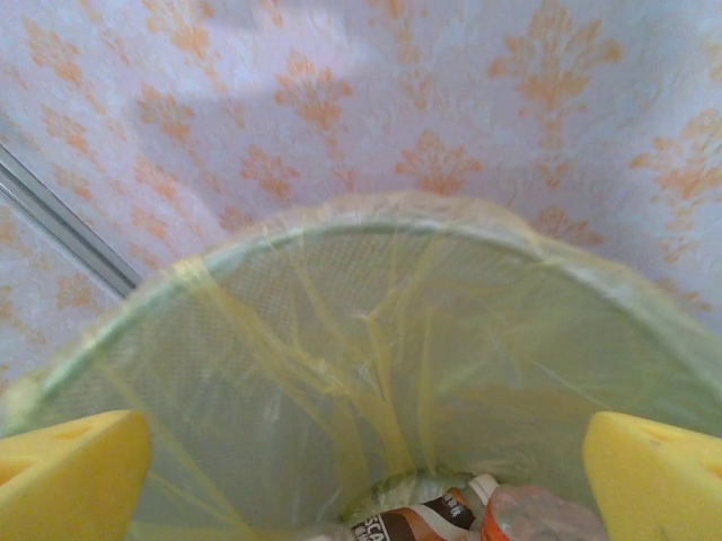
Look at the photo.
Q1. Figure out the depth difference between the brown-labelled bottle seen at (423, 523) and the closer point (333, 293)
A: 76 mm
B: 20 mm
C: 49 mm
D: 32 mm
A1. A

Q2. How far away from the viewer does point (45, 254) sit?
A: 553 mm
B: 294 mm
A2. A

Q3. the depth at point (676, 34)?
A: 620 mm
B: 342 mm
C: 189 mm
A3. C

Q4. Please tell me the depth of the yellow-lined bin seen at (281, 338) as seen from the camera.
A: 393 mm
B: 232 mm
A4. B

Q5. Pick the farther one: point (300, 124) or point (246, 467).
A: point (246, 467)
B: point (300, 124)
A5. B

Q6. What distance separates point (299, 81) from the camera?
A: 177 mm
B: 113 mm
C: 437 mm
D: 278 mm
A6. D

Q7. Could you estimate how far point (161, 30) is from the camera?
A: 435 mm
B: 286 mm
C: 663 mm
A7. B

